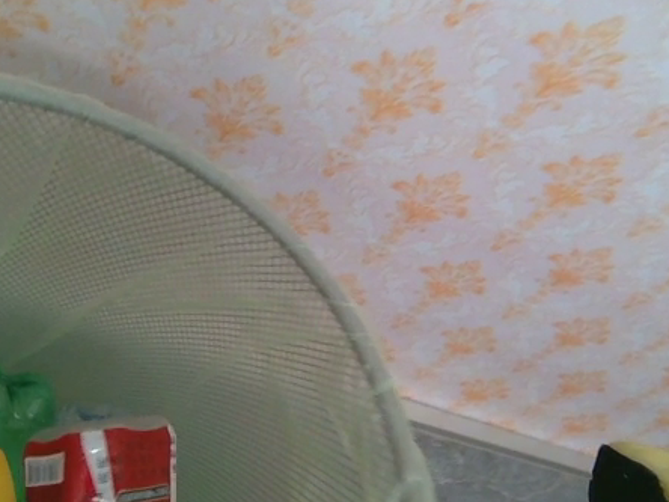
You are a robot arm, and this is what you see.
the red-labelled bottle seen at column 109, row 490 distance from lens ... 9.2 inches.
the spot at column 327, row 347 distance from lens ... 8.9 inches.
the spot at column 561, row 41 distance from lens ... 12.6 inches.
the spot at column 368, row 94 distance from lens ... 13.6 inches.
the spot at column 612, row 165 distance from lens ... 15.2 inches.
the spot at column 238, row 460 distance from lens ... 10.6 inches.
